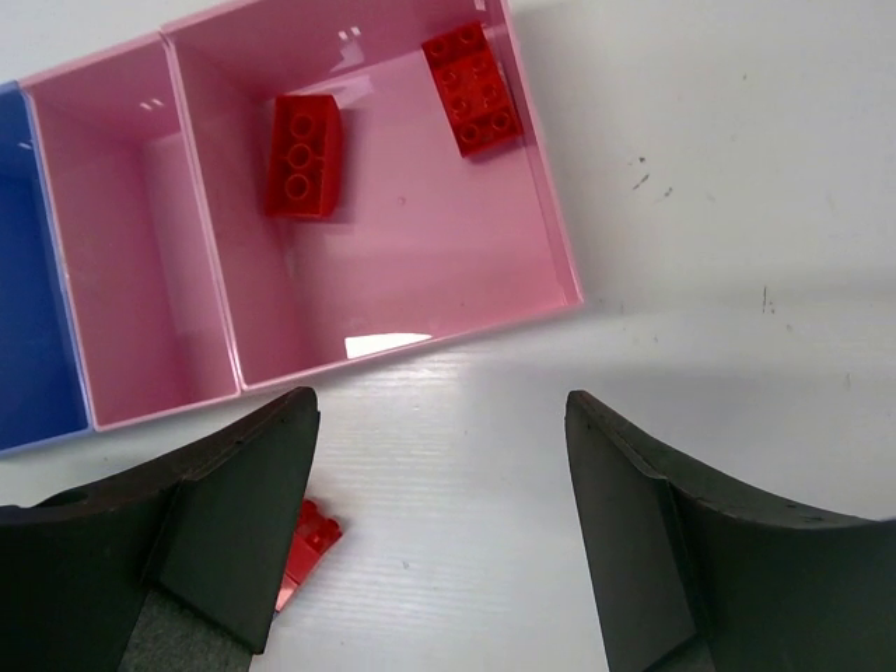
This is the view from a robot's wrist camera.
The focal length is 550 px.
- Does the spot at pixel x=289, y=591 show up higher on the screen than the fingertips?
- No.
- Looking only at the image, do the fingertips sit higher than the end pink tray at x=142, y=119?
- No.
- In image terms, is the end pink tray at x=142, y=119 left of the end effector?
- Yes.
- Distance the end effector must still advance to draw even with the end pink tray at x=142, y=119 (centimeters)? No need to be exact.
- 19 cm.
